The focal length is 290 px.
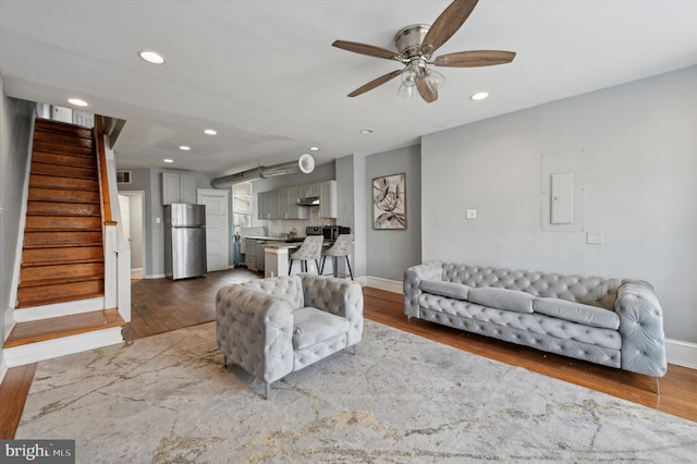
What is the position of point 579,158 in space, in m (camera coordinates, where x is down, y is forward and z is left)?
(-0.78, 3.04, -2.45)

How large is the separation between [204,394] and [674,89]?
470 centimetres

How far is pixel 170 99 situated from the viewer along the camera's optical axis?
2.96 metres

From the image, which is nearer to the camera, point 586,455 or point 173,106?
point 586,455

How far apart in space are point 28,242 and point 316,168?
466cm

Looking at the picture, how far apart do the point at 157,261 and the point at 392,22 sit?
697 centimetres

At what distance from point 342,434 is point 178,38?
2.80 meters

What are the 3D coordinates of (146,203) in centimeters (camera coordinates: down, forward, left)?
(-66, 659, 462)

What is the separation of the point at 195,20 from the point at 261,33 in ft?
1.31

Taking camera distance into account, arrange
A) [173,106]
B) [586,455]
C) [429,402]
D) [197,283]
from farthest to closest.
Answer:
[197,283] > [173,106] > [429,402] > [586,455]

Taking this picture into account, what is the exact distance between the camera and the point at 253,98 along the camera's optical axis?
2982 millimetres

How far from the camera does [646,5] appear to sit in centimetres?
175

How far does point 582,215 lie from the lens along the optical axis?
304 centimetres

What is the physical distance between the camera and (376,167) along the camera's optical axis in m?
5.45

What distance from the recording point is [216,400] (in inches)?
81.5

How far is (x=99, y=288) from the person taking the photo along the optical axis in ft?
11.6

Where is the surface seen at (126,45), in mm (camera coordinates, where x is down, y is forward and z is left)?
(-1324, 2043, 1571)

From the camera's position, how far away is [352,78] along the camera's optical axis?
8.42 feet

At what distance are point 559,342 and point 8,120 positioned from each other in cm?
564

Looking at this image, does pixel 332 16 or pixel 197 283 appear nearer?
pixel 332 16

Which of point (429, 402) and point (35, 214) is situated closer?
point (429, 402)

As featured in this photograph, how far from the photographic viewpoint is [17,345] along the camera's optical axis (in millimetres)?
2551

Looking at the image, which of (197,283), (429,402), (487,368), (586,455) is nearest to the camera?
(586,455)
